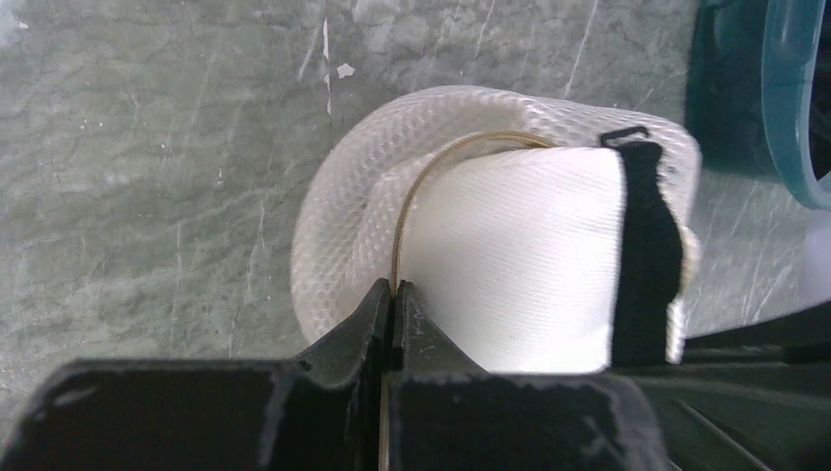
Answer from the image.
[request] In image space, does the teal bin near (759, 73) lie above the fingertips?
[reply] Yes.
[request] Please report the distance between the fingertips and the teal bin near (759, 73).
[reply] It's 313 millimeters.
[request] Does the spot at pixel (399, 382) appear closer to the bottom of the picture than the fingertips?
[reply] Yes.
